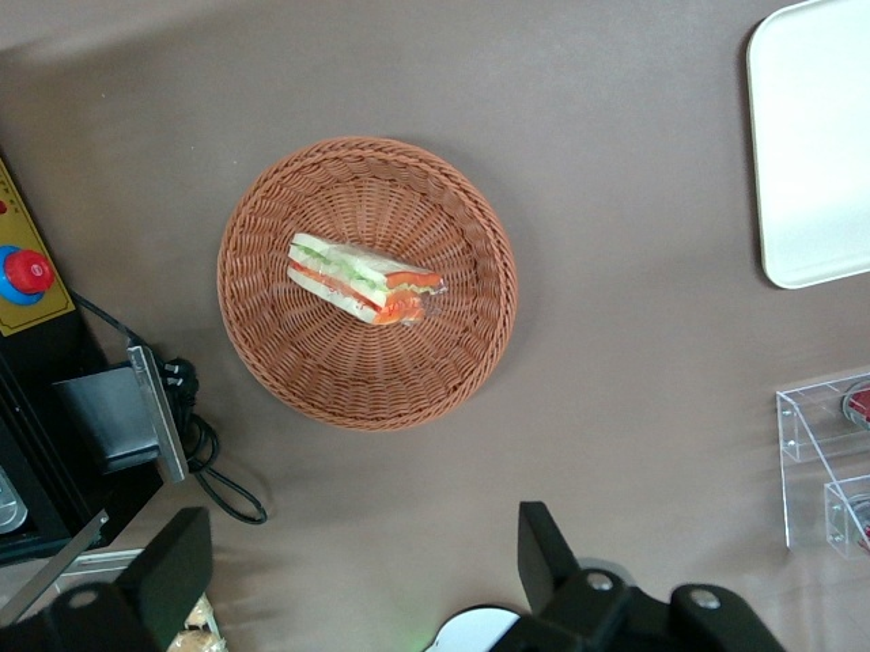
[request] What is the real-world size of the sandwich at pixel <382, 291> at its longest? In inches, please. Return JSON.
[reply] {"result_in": 5.5}
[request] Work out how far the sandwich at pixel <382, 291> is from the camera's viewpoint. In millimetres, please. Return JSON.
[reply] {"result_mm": 436}
